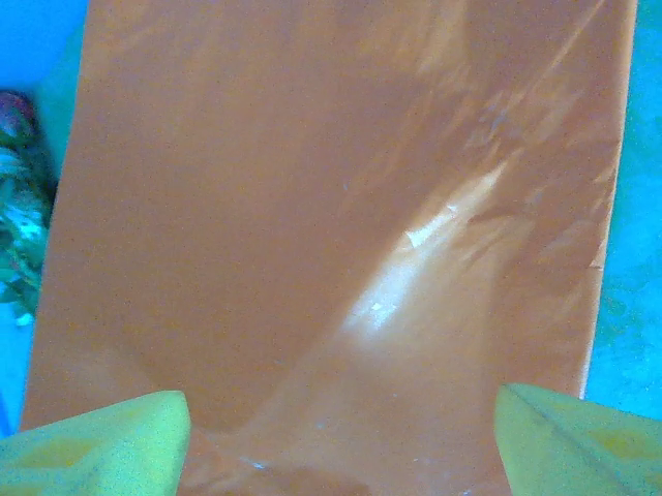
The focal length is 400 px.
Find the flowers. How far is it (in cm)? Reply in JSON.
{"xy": [16, 207], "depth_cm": 43.5}
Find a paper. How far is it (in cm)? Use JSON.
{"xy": [311, 207], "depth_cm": 26.9}
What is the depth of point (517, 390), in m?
0.084
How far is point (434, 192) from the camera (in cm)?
22.5
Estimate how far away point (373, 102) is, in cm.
23.7
